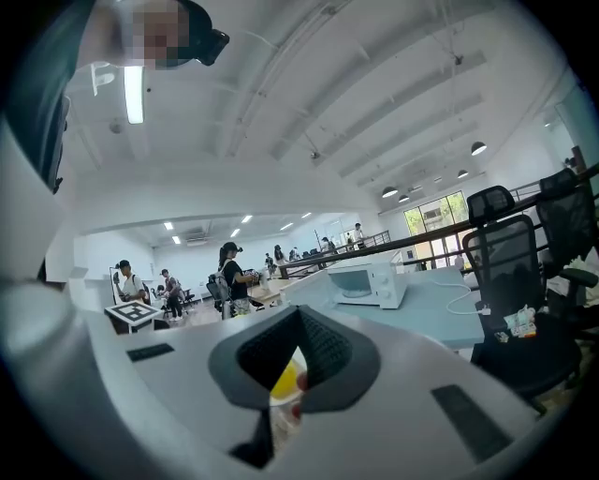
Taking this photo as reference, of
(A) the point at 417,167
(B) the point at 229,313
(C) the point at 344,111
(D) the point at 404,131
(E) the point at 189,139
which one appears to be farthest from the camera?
(A) the point at 417,167

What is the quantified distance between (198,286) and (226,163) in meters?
5.237

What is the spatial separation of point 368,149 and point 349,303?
479.8 cm

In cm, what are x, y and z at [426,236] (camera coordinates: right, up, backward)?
(112.5, 1.7, -101.2)

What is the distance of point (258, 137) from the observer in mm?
2569

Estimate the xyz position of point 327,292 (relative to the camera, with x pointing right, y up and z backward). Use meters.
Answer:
(0.178, -0.347, -0.878)

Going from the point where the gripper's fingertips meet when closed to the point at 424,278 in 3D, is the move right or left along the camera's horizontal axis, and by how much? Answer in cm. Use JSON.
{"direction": "right", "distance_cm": 85.6}

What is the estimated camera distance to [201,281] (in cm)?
529.1

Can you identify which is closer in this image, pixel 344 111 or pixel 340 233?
pixel 344 111

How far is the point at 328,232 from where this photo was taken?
18.284 ft

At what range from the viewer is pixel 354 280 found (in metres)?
0.895

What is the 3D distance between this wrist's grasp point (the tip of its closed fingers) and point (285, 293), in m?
0.613

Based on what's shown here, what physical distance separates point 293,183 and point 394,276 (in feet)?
11.468

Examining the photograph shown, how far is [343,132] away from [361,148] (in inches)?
40.91

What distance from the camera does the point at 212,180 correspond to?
2381 mm

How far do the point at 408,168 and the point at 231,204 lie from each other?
654.0cm

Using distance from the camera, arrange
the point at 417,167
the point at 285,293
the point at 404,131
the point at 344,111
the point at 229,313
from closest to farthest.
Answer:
the point at 285,293 < the point at 229,313 < the point at 344,111 < the point at 404,131 < the point at 417,167

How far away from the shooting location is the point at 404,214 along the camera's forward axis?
5342 mm

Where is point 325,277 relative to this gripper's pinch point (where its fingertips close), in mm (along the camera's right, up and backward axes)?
(172, -196, -786)

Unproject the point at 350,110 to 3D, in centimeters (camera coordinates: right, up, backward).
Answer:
(110.9, 280.8, -236.6)

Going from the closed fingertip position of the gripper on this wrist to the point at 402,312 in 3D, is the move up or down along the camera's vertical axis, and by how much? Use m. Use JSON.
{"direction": "down", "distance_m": 0.292}

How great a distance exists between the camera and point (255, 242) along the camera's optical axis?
5.865m

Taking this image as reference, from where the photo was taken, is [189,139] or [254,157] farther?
[254,157]

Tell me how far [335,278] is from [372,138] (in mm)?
4335

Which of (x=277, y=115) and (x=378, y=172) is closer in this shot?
(x=277, y=115)

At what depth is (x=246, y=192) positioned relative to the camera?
276.2 cm

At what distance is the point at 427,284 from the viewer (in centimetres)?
67.0
